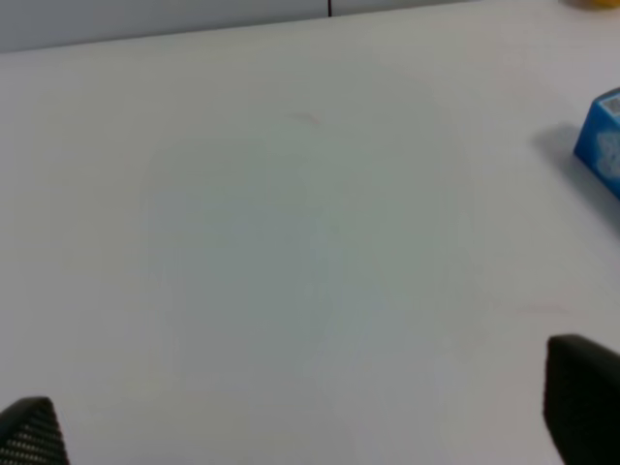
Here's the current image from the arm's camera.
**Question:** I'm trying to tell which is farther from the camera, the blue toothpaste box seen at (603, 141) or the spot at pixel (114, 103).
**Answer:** spot at pixel (114, 103)

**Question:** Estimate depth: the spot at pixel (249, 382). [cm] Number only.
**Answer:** 39.0

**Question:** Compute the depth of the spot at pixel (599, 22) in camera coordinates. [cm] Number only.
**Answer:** 64.6

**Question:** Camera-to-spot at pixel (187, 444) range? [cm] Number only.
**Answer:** 36.5

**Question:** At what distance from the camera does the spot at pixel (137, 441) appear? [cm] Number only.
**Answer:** 36.8

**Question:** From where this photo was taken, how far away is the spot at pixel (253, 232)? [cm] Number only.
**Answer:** 47.7

